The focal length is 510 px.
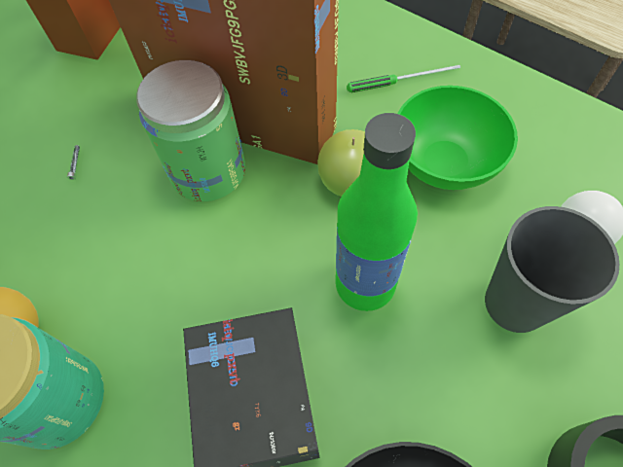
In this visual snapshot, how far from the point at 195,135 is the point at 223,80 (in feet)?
0.268

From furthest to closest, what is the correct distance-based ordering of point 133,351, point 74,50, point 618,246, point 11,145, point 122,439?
point 74,50 > point 11,145 > point 618,246 > point 133,351 > point 122,439

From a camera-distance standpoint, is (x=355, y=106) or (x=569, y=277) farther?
(x=355, y=106)

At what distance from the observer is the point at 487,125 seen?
56.3 centimetres

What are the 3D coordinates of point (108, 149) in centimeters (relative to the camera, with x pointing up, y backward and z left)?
(9.8, -59.5, 23.6)

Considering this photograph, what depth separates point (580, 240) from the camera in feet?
1.387

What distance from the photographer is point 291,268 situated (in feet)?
1.695

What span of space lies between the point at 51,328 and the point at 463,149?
469 millimetres

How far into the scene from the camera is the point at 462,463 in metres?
0.395

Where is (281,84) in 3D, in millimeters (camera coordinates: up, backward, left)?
(140, -481, 28)

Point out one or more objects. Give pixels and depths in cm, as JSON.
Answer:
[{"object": "bottle", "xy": [377, 216], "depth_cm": 35.2}, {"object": "jar", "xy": [192, 128], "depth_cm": 45.3}, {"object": "box", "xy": [248, 393], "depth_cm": 39.1}, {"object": "bowl", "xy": [458, 136], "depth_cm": 58.1}]

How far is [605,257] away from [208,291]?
35.1 centimetres

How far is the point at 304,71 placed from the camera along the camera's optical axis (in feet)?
1.495

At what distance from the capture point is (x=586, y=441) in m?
0.389

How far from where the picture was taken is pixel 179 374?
0.470 metres

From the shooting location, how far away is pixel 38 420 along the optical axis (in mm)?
375

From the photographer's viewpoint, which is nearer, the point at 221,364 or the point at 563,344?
the point at 221,364

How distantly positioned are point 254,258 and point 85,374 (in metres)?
0.186
